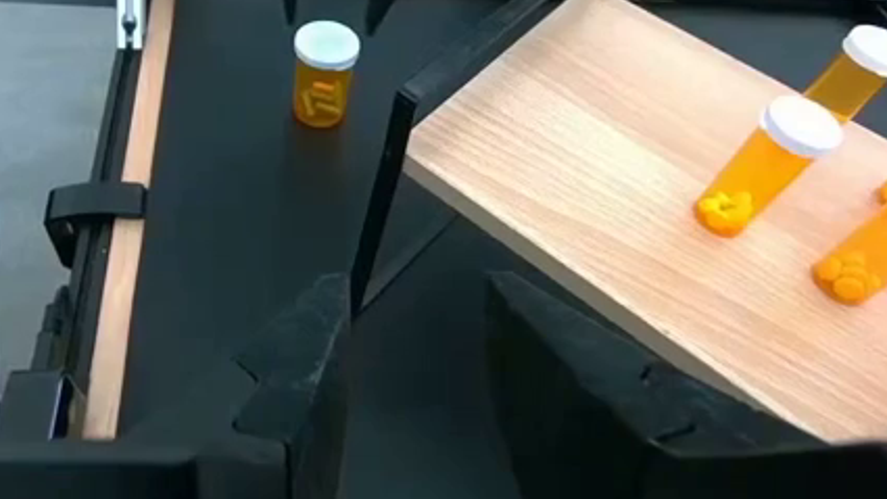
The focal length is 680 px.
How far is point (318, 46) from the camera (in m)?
0.460
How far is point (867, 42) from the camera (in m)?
0.291
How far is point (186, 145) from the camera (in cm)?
47.6
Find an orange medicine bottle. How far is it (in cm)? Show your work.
Location: (798, 134)
Edges: (699, 218), (823, 106)
Size in the image = √((823 - 699)² + (218 - 106)²) = 167 px
Physical size ≈ 6.3 cm
Depth = focal length × physical size / size in the image = 680 × 6.3 / 167 = 25.7 cm
